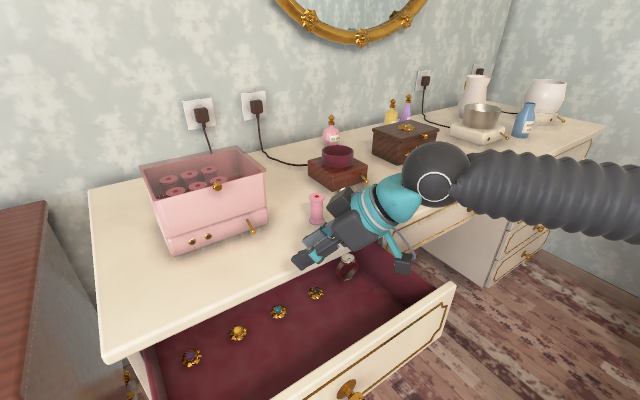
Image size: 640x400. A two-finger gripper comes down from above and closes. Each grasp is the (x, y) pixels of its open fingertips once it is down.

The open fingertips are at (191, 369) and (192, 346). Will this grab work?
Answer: Yes

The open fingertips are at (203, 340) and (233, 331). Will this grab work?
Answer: No

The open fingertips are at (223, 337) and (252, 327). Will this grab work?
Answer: Yes

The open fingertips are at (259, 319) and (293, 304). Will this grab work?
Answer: No

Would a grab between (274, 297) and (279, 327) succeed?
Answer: Yes

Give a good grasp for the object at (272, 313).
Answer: [[265, 313], [291, 309]]

